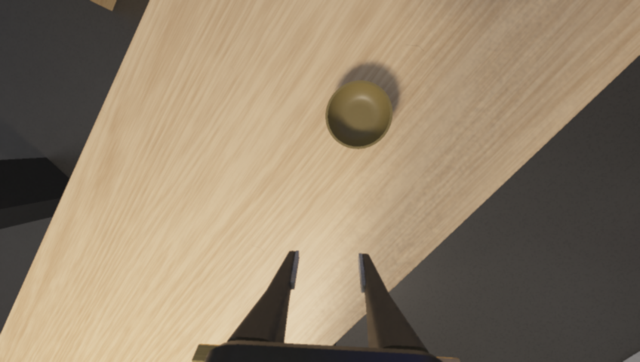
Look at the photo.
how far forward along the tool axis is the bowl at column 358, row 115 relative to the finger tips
0.228 m.
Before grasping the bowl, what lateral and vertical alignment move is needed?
0.034 m right and 0.010 m up, roughly.
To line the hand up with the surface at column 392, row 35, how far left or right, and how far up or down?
0.070 m right and 0.099 m up, roughly.
